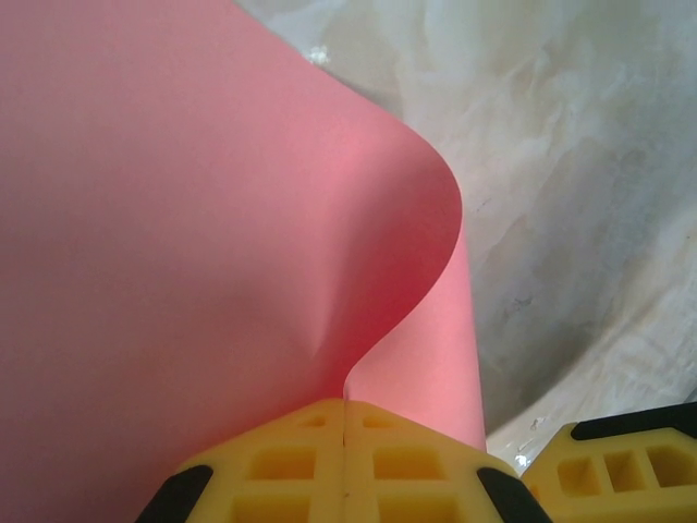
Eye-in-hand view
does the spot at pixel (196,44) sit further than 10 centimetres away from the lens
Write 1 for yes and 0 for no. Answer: 0
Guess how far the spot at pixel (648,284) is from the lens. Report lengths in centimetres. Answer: 20.2 centimetres
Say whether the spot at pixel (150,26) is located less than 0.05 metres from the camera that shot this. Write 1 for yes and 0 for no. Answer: 0
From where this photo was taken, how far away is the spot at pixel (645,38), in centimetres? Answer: 13.0 centimetres
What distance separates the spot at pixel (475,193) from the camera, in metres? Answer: 0.108 metres
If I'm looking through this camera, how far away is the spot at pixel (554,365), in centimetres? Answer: 17.1 centimetres
